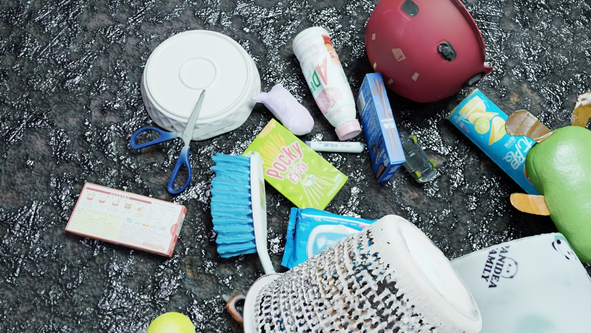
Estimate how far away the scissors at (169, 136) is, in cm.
66.2
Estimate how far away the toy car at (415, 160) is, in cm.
69.7
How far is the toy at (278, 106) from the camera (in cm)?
70.7
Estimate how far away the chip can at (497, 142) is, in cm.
69.7
